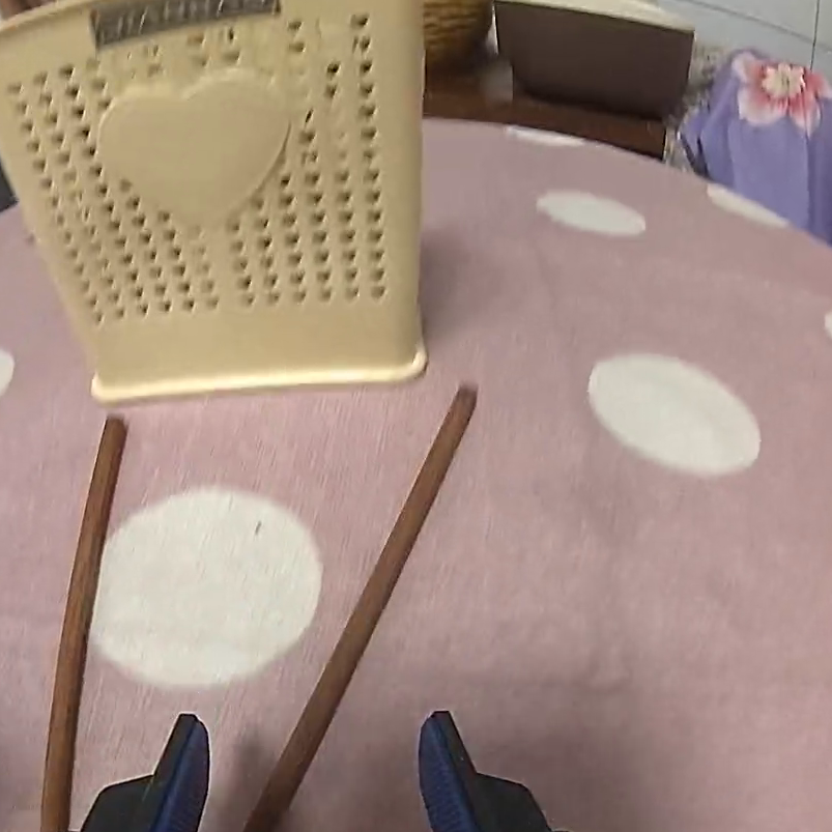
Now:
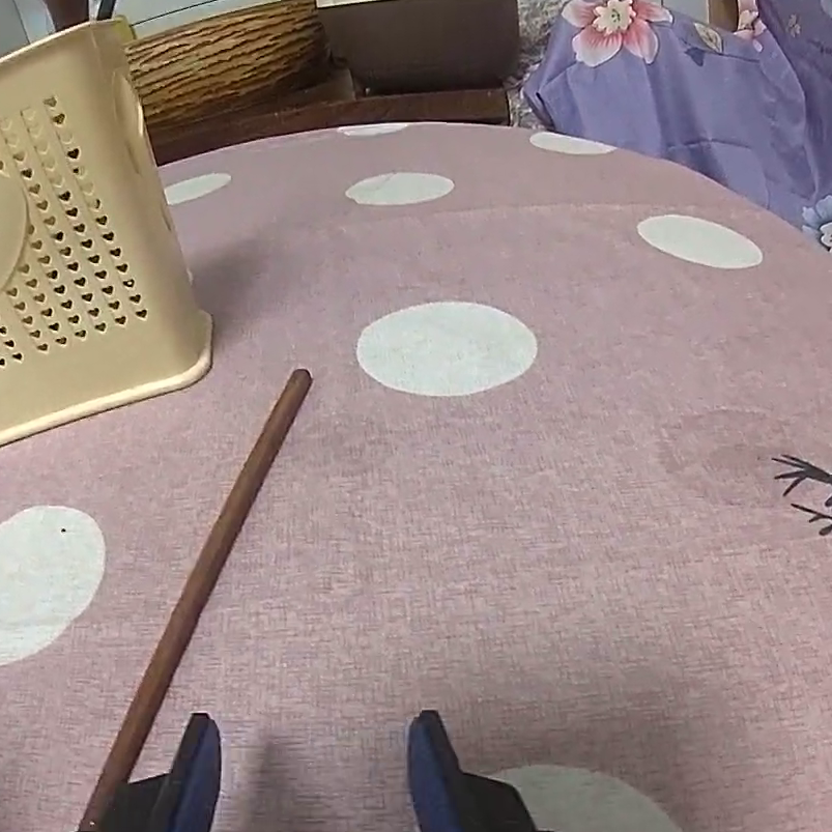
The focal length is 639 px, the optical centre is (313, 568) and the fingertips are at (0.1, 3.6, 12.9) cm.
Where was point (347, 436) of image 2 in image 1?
[596, 494]
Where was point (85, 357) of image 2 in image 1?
[293, 323]
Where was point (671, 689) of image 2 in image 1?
out of view
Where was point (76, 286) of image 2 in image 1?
[313, 240]
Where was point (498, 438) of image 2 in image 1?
[737, 531]
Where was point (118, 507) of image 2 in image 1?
[333, 514]
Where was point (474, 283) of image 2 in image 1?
[691, 347]
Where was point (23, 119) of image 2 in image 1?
[317, 29]
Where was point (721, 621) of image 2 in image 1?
out of view
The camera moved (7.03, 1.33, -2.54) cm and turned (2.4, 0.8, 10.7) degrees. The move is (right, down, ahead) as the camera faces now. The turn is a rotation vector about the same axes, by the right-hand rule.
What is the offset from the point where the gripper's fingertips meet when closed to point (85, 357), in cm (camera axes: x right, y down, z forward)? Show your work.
In image 1: (293, 323)
Lens distortion: too large to triangulate
Depth by eye ≈ 24.4 cm
Right of the camera ≈ -9.5 cm
Down from the camera ≈ -8.8 cm
Offset = (right, down, depth) − fingertips = (-9.5, -8.8, 24.4) − (0.1, 3.6, 12.9) = (-9.6, -12.4, 11.5) cm
Between the fingers? no
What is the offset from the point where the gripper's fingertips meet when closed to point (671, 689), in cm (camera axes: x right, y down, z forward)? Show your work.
In image 1: out of view, so can't triangulate
Depth by eye ≈ 13.8 cm
Right of the camera ≈ 8.9 cm
Down from the camera ≈ 3.0 cm
Offset = (right, down, depth) − fingertips = (8.9, 3.0, 13.8) − (0.1, 3.6, 12.9) = (8.8, -0.6, 0.9) cm
Between the fingers? no
